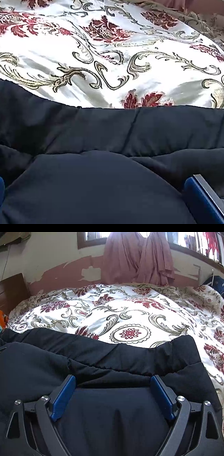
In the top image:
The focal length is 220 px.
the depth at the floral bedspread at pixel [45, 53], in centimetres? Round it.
30 centimetres

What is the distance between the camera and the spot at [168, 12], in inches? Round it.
33 inches

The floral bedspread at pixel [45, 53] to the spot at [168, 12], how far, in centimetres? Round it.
73 centimetres

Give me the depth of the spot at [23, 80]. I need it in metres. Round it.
0.25 metres

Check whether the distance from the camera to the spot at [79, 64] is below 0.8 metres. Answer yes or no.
yes

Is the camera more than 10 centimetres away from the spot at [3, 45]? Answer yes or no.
yes

